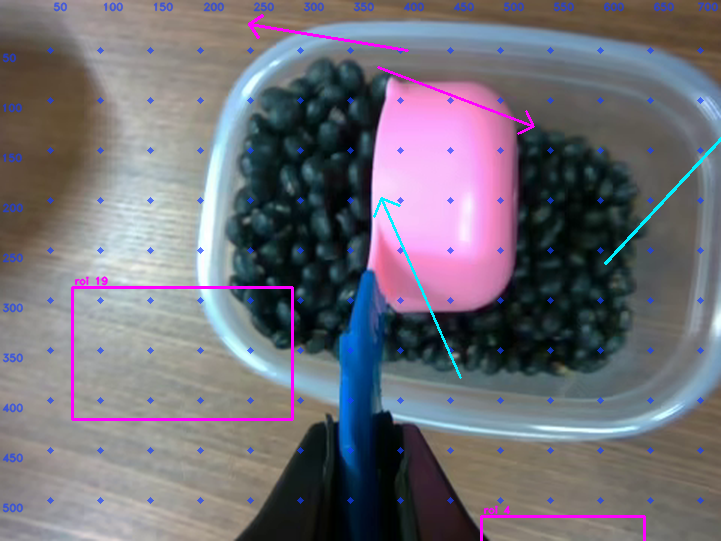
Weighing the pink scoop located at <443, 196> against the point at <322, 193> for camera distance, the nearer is the pink scoop located at <443, 196>.
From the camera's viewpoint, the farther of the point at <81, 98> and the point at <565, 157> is the point at <81, 98>.
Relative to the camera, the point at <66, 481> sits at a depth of 0.230 m.
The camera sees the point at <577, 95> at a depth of 0.177 m.
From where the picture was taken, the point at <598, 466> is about 0.201 m away.
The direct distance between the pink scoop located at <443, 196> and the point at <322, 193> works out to 0.043 m.
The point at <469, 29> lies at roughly 0.149 m from the camera.
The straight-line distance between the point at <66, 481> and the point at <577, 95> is 0.279 m.
